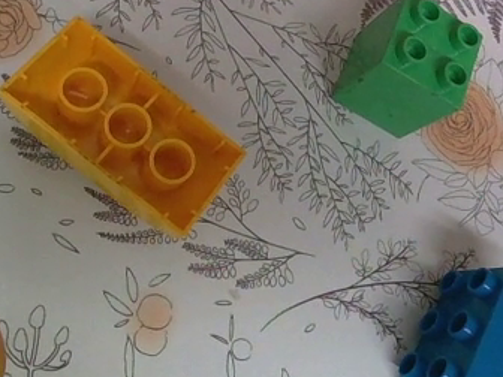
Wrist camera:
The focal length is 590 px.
three-part end effector move to the blue block at pixel (x=473, y=347): right 2 in / down 3 in / forward 2 in
three-part end effector move to the green block at pixel (x=406, y=63): right 1 in / up 0 in / forward 4 in
the yellow block at pixel (x=122, y=126) sideways correction: left 2 in
